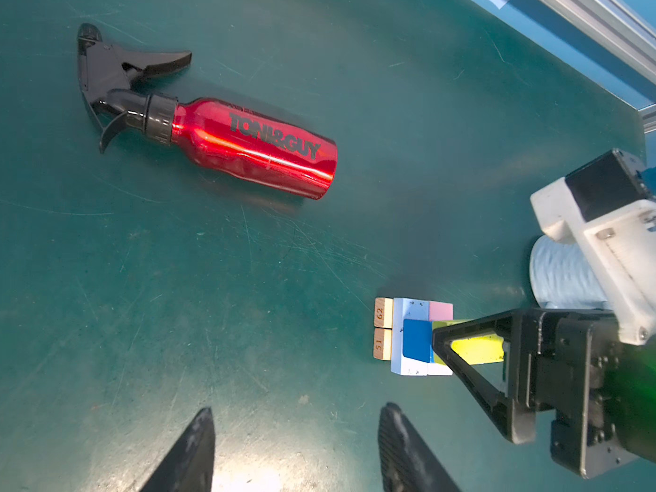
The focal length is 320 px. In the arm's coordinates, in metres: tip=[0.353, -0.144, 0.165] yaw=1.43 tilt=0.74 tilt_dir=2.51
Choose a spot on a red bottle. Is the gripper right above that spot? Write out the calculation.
Red bottle: at (257, 147)
Where the gripper would land: (209, 349)
Offset right in the image ≈ 0.019 m
Offset up in the image ≈ 0.129 m
Image right, in the arm's axes = (cos(yaw), sin(yaw)) = (cos(1.43), sin(1.43)) = (0.140, 0.990)
Image up, in the arm's axes = (-sin(yaw), cos(yaw)) = (-0.990, 0.140)
Move = offset right × image right + offset up × image up = 0.019 × (0.140, 0.990) + 0.129 × (-0.990, 0.140) = (-0.125, 0.037) m
Goal = tip + move = (0.353, -0.144) + (-0.125, 0.037) = (0.228, -0.107) m
Distance to move = √((-0.125)² + 0.037²) = 0.130 m
Lined up (within 0.02 m)? 0.130 ≥ 0.02, so no
